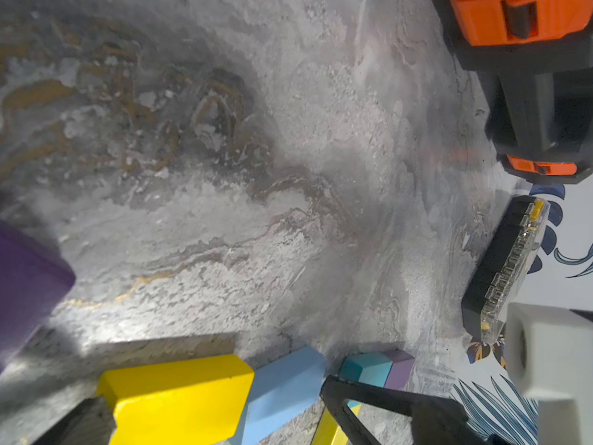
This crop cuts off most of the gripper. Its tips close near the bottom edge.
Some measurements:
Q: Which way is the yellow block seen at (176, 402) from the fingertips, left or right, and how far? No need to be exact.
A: left 0.03 m
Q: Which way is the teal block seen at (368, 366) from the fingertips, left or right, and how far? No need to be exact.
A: right 0.08 m
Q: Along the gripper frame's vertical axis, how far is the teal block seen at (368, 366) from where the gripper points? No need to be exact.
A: down 0.10 m
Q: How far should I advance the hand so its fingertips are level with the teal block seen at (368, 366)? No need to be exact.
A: 0.11 m
